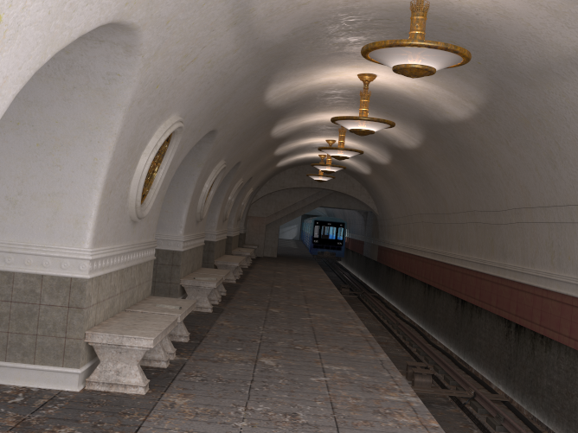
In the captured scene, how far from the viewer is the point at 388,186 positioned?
2515 centimetres

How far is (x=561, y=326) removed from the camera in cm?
1070

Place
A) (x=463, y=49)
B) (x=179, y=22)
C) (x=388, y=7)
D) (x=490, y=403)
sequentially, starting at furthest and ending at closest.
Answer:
1. (x=490, y=403)
2. (x=388, y=7)
3. (x=463, y=49)
4. (x=179, y=22)

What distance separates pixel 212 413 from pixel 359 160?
19131mm

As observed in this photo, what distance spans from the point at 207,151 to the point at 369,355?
422 cm

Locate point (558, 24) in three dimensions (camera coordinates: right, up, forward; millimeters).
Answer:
(2543, 1814, 7280)

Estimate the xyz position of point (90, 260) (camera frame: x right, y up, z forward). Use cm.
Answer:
(-172, -38, 662)

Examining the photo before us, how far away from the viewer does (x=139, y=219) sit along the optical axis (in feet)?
27.3

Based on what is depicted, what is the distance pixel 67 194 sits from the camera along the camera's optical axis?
6.58m

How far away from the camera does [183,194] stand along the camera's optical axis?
1255cm

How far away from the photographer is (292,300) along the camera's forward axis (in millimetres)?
15890

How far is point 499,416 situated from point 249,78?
5912 mm

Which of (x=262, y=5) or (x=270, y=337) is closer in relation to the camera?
(x=262, y=5)

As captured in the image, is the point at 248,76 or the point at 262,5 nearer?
the point at 262,5

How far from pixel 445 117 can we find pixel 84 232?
8.10m

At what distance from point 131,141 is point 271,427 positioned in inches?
112

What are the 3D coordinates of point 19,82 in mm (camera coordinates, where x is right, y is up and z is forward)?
(-1425, 709, 4016)

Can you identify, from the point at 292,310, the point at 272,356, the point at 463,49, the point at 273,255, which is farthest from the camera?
the point at 273,255

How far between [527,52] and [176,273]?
672cm

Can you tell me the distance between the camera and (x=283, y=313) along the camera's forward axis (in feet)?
44.4

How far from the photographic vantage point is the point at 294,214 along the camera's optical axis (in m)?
33.6

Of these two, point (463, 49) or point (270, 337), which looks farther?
point (270, 337)

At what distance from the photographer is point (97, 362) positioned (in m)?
7.25
